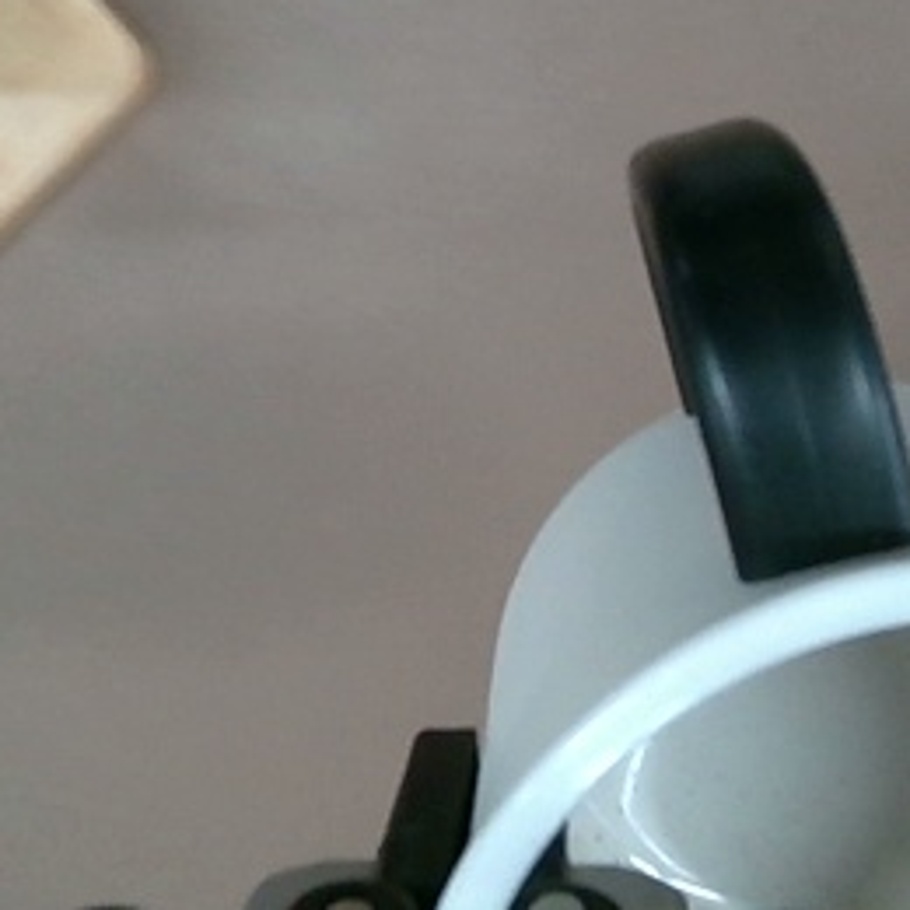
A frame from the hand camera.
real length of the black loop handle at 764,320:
1.5 inches.
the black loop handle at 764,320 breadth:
0.6 inches.
